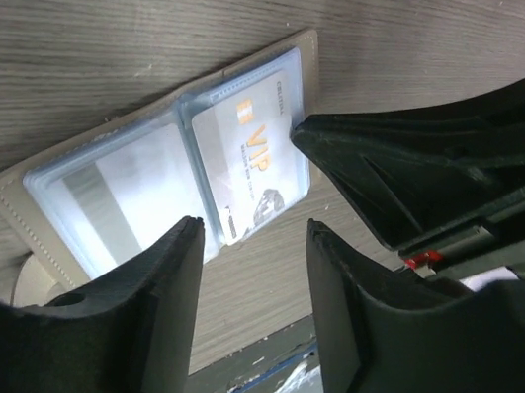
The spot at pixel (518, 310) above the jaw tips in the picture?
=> No.
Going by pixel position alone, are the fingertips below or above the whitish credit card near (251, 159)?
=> Below.
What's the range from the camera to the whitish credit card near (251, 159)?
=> Approx. 19.7 cm.
